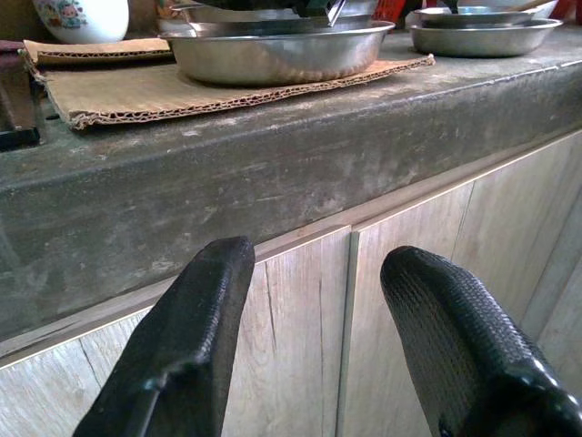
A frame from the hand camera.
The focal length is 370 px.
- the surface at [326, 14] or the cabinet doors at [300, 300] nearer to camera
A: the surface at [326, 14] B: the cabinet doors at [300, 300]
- A
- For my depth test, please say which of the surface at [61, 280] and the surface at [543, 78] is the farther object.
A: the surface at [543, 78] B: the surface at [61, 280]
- A
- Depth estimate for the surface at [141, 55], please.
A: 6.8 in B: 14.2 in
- B
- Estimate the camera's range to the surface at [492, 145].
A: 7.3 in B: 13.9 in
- B
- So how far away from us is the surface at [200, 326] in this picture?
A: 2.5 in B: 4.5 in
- A
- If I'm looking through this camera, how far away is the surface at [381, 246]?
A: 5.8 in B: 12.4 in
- B
